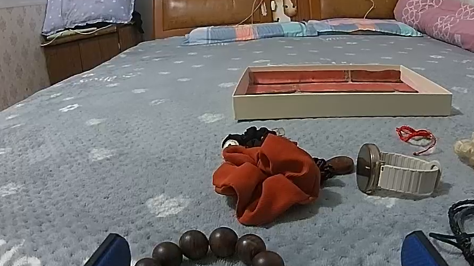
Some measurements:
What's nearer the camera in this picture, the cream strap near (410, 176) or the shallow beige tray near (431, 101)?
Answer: cream strap
